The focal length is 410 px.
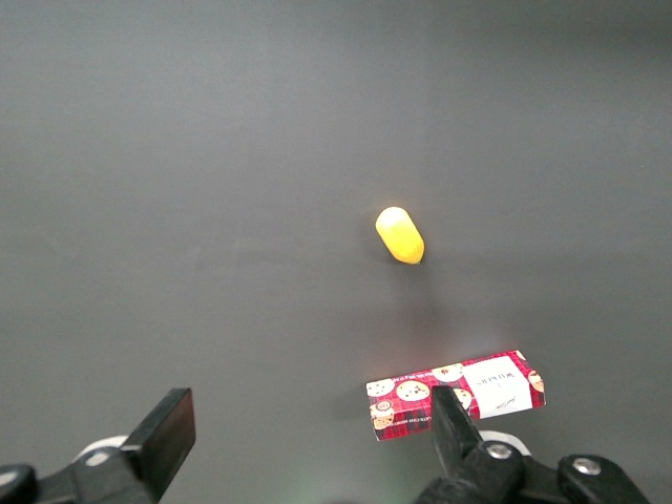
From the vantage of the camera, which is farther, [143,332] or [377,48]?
[143,332]

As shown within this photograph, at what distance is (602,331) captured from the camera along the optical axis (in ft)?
2.009

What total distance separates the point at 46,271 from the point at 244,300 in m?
0.288

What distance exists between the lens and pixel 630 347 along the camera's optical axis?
61.8 cm

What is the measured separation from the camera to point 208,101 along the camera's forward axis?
53.8cm

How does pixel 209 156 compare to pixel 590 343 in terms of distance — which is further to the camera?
pixel 590 343

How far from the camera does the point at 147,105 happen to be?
1.773 feet

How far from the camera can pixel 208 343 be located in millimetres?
618

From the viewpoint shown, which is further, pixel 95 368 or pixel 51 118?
pixel 95 368

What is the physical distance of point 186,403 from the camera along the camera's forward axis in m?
0.135

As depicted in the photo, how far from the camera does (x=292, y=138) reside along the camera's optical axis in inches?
21.61

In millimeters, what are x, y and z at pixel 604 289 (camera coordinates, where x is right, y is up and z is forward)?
(393, -47, 599)

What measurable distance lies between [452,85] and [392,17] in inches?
4.52

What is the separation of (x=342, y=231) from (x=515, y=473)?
1.632ft

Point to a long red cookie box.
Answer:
[461, 392]

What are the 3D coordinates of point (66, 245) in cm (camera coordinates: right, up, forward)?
(-39.1, 1.8, 58.2)

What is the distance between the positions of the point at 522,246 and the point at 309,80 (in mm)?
375

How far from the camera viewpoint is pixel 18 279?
58.9 centimetres
